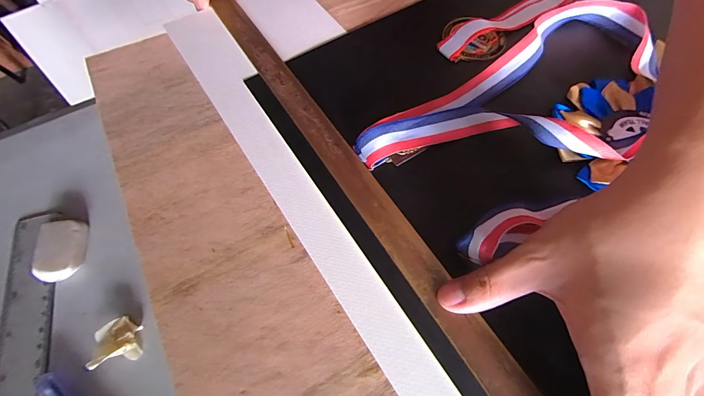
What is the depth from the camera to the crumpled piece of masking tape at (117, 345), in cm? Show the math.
Opposite edges: (85, 368), (143, 327)
Actual span across the view ~ 4.3 cm
Span in pixels = sqrt((143 - 85)**2 + (368 - 327)**2) = 71 px
Focal length ~ 310 px
Distance = focal length * actual span / span in pixels = 310 * 4.3 / 71 = 18.8 cm
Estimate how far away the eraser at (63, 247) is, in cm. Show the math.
Opposite edges: (58, 220), (58, 282)
Actual span across the view ~ 4.2 cm
Span in pixels = 282 - 220 = 62 px
Distance = focal length * actual span / span in pixels = 310 * 4.2 / 62 = 21.0 cm
